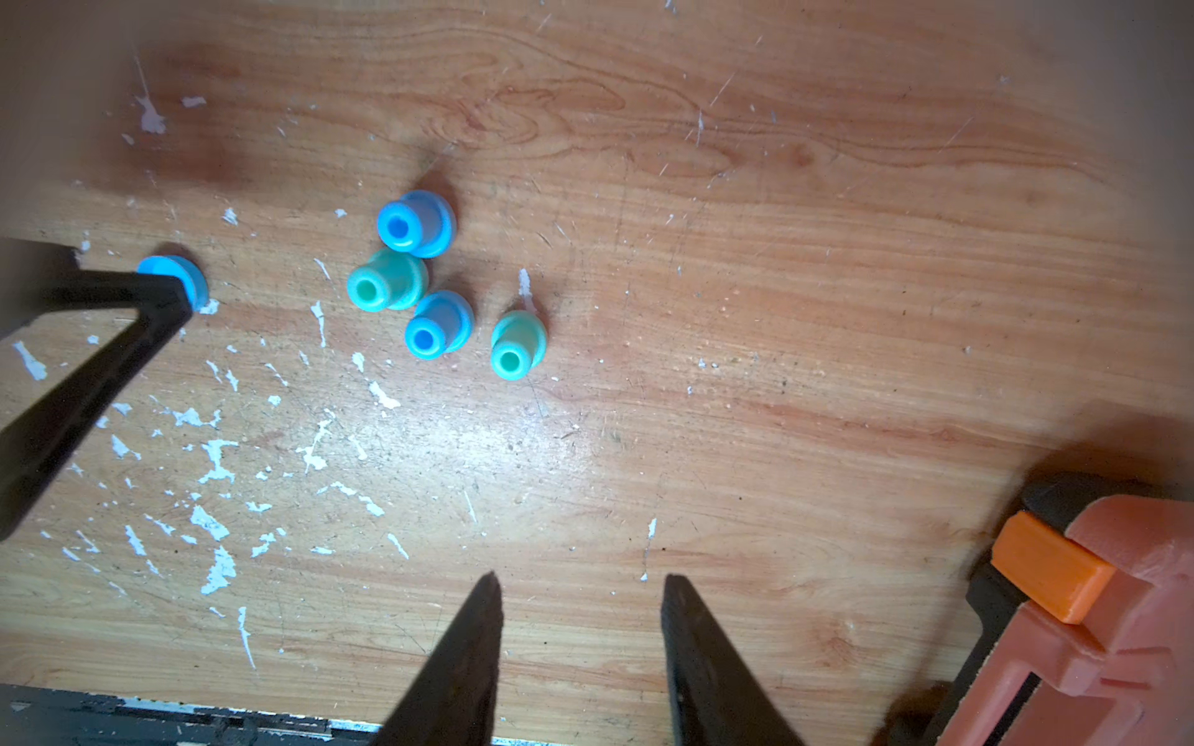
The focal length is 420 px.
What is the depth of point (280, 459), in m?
0.228
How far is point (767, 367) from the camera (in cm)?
21.1
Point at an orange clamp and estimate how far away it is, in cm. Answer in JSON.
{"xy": [1060, 576], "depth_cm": 20.2}
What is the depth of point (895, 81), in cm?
17.3
